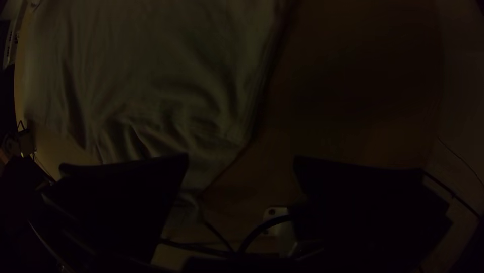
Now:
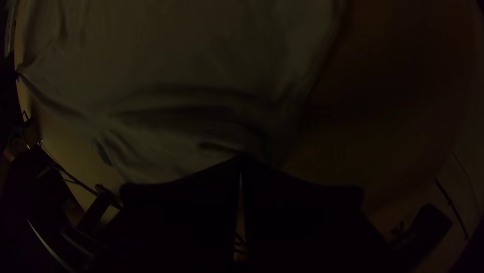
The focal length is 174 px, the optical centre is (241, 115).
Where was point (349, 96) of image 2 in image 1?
[303, 81]
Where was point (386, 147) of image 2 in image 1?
[357, 130]
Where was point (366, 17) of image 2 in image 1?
[309, 16]
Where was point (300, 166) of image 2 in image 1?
[270, 152]
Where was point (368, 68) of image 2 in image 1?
[318, 56]
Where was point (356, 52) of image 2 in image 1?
[303, 44]
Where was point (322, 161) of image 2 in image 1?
[292, 145]
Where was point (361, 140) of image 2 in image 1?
[326, 122]
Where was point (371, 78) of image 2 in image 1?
[322, 64]
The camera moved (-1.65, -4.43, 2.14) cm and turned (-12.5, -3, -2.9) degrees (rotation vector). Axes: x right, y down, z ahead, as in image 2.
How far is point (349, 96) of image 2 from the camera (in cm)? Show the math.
Match in image 1: (303, 81)
Lens distortion: too large to triangulate
Depth ≈ 11.5 cm
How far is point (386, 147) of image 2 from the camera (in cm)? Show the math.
Match in image 1: (357, 130)
Lens distortion: too large to triangulate
Depth ≈ 12.9 cm
